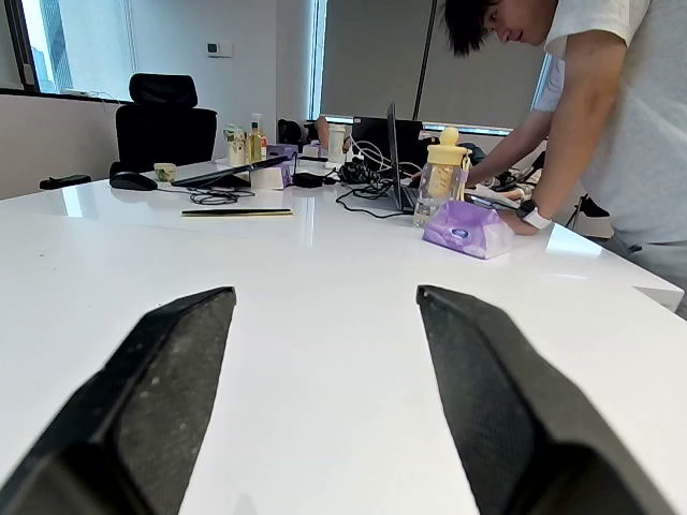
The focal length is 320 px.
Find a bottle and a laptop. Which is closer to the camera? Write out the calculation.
Bottle: at (442, 168), depth: about 58.1 cm
Laptop: at (404, 195), depth: about 75.3 cm
Compare the depths: 58.1 < 75.3
Answer: bottle
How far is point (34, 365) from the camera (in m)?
0.22
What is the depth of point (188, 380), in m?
0.07
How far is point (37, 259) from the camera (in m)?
0.37
